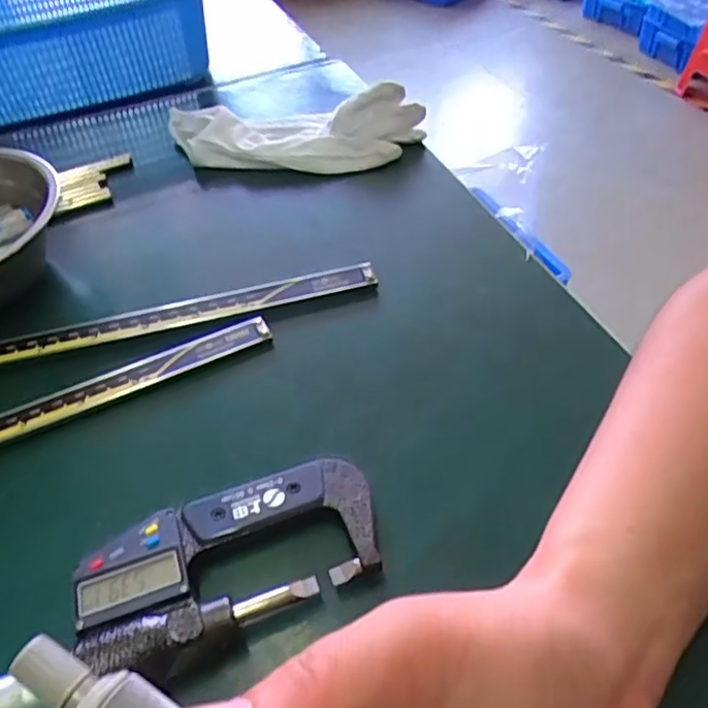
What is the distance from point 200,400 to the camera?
29.7 cm

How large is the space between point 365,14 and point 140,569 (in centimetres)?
228.3

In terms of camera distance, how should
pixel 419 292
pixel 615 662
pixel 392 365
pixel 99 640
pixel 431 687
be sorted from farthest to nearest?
pixel 419 292
pixel 392 365
pixel 99 640
pixel 615 662
pixel 431 687

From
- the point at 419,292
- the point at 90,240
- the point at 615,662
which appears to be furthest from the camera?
the point at 90,240

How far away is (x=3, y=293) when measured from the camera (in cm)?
34.0

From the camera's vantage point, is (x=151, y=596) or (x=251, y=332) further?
(x=251, y=332)

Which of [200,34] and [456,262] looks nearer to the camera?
[456,262]

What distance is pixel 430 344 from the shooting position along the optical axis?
0.31m

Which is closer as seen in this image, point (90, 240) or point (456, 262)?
point (456, 262)

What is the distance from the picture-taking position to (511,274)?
345 millimetres

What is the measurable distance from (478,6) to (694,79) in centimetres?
84.5

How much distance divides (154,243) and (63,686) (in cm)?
32.0

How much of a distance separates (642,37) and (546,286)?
238.3 centimetres

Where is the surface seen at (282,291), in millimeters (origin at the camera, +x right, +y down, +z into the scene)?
(-37, -33, 334)

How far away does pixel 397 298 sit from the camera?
1.100 feet

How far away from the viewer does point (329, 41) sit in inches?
93.94

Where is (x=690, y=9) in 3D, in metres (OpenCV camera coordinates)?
(1.049, -1.072, 1.994)

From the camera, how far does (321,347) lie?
0.31 meters

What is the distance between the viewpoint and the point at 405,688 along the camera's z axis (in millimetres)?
133

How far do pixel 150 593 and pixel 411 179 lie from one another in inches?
11.26

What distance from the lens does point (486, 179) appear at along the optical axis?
1.04 m

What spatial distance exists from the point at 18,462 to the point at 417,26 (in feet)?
8.15

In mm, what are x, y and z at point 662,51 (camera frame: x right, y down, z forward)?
(1038, -1020, 2158)
